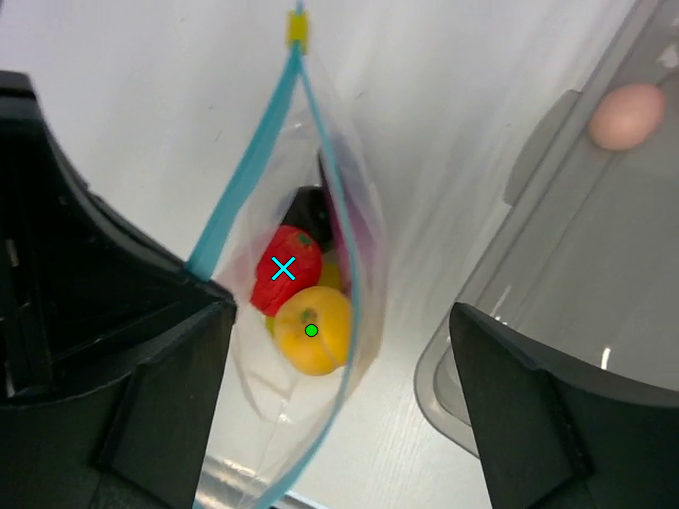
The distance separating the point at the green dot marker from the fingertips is 144 mm.
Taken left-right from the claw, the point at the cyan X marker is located 42 mm to the left.
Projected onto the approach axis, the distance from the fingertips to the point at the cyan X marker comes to 113 mm.
